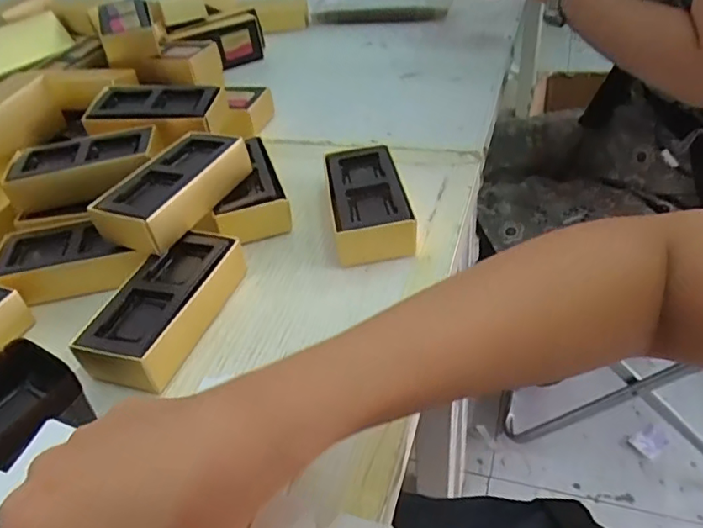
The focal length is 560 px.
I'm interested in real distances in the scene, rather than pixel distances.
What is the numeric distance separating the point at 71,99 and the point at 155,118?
13.4 centimetres

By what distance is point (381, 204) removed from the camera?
0.413 metres

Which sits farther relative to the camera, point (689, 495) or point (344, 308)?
point (689, 495)

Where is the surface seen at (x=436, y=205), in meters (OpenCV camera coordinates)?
(0.067, -0.046, 0.448)

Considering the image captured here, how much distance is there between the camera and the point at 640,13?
1.760 ft

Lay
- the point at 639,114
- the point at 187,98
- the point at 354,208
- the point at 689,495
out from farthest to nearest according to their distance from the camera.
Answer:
the point at 689,495 → the point at 639,114 → the point at 187,98 → the point at 354,208

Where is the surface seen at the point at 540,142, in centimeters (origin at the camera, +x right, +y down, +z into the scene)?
(30.4, -19.5, 90.7)

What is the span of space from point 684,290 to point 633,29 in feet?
1.356

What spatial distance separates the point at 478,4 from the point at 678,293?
60.8cm

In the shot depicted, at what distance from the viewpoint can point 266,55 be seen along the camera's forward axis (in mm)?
753

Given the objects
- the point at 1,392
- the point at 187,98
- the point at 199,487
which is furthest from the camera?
the point at 187,98

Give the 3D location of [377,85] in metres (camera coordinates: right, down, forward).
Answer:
(0.032, -0.214, 0.677)

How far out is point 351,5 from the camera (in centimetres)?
87.3

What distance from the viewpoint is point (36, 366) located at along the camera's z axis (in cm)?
32.8

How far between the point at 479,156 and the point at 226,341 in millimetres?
278

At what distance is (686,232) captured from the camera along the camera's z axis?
25.0 cm

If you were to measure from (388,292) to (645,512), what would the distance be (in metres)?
0.838

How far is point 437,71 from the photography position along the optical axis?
25.02 inches

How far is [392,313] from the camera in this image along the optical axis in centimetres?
22.6

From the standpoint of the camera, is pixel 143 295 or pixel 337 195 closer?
pixel 143 295

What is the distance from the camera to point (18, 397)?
0.315 m

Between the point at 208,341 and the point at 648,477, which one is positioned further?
the point at 648,477
